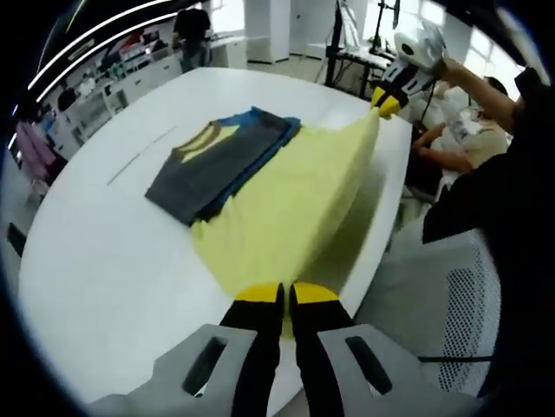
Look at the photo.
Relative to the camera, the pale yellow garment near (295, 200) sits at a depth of 28.5 cm.
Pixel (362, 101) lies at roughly 53.5 cm from the camera.
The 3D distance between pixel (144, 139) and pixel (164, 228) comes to 34.1 cm.
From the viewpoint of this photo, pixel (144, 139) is 39.5 cm away.
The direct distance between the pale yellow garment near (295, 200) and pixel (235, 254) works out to 12.2 cm.
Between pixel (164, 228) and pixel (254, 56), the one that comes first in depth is pixel (164, 228).
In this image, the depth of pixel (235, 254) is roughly 23.5 cm.
